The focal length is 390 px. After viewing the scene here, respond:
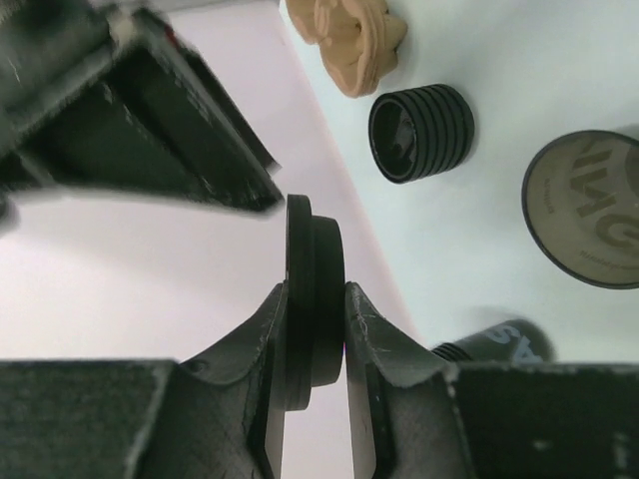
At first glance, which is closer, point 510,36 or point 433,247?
point 510,36

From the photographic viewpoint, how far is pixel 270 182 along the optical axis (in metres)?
0.164

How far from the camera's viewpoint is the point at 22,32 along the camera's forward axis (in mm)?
142

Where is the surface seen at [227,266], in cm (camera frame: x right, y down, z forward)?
(-15.8, 4.0, 64.3)

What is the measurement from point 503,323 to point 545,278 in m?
0.072

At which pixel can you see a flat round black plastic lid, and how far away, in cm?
(317,250), 14.1 cm

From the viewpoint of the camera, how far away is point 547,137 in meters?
0.316

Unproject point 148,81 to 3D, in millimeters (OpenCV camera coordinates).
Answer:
(-63, -58, 139)

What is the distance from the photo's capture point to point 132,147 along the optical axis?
14.6cm

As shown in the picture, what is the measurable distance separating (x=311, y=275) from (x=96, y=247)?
1.932 ft

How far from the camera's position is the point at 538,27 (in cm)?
29.1

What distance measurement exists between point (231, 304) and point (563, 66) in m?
0.532

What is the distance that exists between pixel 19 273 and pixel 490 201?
2.142 feet

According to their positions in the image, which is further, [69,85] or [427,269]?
[427,269]

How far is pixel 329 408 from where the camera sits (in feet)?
2.103

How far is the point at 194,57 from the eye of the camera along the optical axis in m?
0.229

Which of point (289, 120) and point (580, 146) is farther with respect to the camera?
point (289, 120)

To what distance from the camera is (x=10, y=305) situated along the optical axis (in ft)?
1.847
